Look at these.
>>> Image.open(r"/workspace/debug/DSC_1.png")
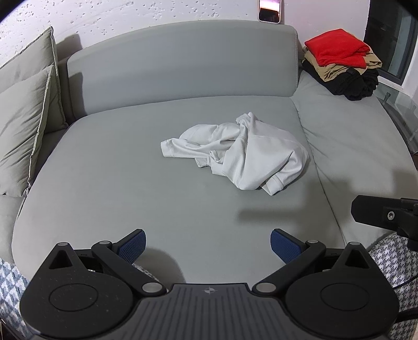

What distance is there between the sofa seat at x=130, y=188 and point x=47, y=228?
242 mm

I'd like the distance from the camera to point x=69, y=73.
505 mm

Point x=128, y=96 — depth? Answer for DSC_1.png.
562 mm

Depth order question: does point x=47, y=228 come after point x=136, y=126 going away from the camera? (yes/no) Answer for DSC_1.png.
no

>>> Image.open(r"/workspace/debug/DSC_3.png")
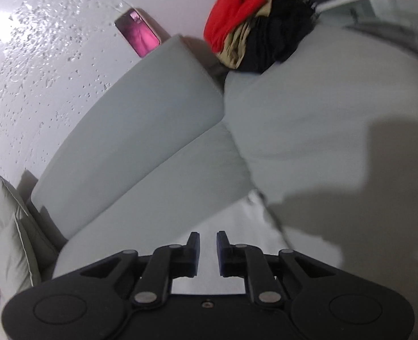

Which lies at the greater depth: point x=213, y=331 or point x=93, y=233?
point x=93, y=233

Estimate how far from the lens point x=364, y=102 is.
140 mm

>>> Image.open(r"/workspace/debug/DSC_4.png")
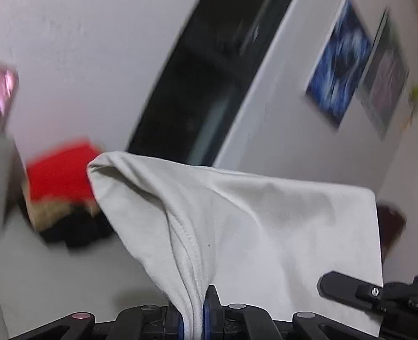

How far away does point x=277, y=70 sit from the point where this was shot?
1193 mm

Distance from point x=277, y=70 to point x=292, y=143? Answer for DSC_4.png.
367 mm

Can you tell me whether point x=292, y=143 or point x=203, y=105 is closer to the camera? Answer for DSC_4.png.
point x=203, y=105

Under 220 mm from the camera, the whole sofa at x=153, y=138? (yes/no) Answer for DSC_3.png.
no

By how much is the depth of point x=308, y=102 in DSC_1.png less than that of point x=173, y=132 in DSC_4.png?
590 mm

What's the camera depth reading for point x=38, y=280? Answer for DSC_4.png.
437 mm

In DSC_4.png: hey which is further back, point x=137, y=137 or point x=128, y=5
point x=137, y=137

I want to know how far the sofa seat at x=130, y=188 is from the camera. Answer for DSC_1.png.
369 mm

